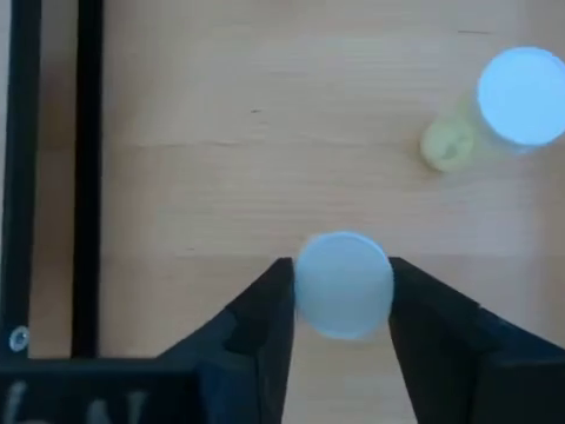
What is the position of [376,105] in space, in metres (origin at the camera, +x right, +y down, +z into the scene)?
(0.039, -0.044, 0.154)

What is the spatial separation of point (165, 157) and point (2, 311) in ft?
0.251

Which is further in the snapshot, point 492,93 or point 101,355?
point 101,355

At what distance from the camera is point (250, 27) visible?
0.159 m

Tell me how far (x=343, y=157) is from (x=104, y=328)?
0.121 meters

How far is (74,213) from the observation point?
16.1 cm

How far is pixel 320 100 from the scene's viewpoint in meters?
0.156

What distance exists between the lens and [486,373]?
2.20 inches

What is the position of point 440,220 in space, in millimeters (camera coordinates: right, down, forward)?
(64, 3, 150)

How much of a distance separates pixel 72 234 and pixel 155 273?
0.037 m

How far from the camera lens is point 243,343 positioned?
61 mm

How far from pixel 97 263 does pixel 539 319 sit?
0.594 feet

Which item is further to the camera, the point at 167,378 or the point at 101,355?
the point at 101,355

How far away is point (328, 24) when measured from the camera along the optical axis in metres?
0.157

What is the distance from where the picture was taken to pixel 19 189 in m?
0.120

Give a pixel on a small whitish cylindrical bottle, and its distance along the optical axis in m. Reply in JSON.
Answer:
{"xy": [341, 284], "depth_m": 0.096}

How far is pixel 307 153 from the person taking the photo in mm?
156
